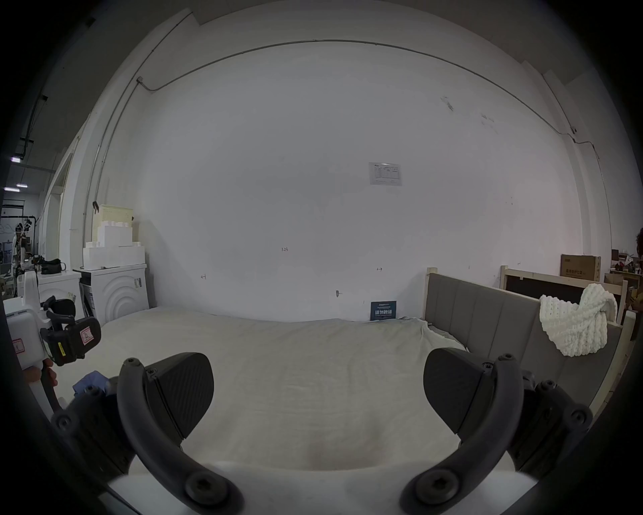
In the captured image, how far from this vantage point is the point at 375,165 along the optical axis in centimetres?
115.6

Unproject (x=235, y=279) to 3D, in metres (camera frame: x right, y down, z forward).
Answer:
(-0.593, 0.144, 1.222)

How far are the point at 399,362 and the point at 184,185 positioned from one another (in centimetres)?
183.4

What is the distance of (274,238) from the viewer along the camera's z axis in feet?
3.946

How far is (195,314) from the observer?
1.112 m

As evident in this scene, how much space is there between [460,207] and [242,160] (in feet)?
5.385

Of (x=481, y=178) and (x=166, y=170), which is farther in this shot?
(x=166, y=170)

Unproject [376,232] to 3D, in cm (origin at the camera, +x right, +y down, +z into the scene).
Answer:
(35.2, -16.2, 117.8)

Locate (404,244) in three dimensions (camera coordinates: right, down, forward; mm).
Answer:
(544, -87, 1175)

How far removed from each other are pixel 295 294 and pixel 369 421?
0.912m

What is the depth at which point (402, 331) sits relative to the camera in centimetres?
91.4

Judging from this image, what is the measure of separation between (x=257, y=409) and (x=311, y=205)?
43.26 inches

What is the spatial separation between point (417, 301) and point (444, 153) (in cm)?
114.4

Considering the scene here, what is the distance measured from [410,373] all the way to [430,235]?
93.8 centimetres

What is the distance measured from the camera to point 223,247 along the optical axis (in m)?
1.218

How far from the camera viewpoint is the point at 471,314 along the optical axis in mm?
620

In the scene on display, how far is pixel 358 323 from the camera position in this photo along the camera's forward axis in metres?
1.092

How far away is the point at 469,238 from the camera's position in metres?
1.150

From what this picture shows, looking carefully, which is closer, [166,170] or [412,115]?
[412,115]

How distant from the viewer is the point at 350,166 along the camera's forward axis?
1.163m
